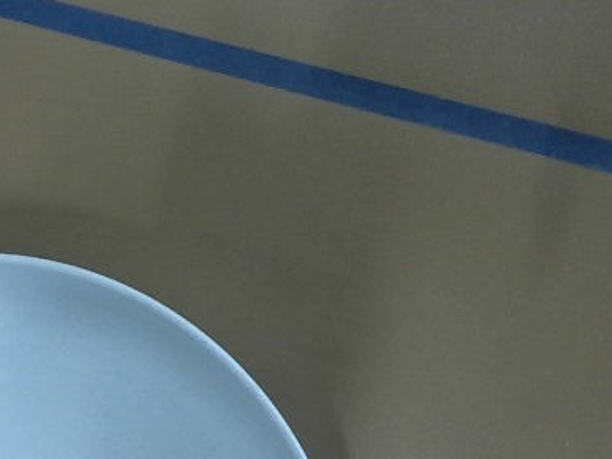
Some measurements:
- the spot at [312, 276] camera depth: 24.9 centimeters
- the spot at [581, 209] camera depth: 24.2 centimeters
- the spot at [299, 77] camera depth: 24.5 centimeters
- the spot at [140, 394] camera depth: 24.8 centimeters
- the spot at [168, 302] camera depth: 25.3 centimeters
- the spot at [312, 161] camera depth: 24.7 centimeters
